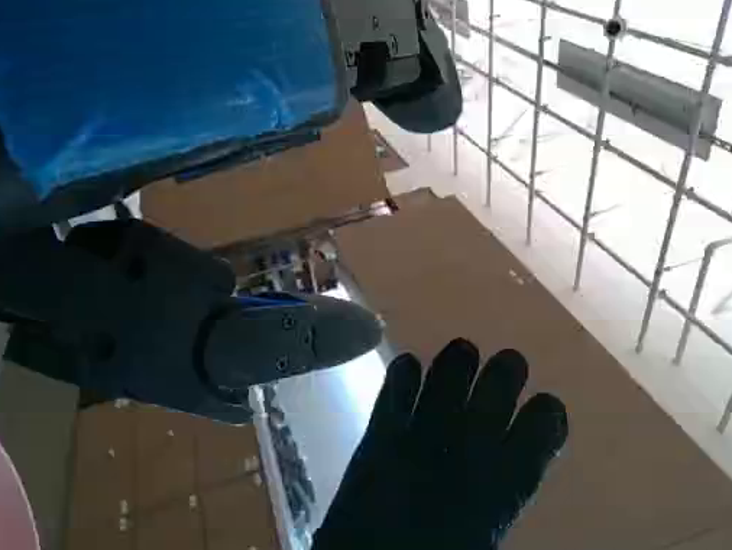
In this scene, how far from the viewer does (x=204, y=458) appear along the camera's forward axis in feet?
7.543

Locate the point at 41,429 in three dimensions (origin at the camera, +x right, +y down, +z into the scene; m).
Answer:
(-1.286, 0.610, 2.190)

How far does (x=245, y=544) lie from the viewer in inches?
80.04

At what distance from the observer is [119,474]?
2.263 meters

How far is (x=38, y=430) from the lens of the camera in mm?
2162

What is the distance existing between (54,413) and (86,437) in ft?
0.567

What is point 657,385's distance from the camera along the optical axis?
280.4 cm

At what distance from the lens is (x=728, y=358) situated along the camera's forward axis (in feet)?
9.337

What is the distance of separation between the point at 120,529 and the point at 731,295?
3028 millimetres

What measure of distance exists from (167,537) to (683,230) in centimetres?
295.9

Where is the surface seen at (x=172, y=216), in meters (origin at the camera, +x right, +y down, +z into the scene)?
(-1.088, -0.330, 3.164)

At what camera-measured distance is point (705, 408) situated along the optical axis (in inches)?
105.57

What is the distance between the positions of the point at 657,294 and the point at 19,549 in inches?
132.00

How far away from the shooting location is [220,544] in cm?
203.7

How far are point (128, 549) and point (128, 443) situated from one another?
1.512 ft

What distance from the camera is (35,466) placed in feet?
6.767

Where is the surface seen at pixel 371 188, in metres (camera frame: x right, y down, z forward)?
(0.029, -0.520, 3.442)
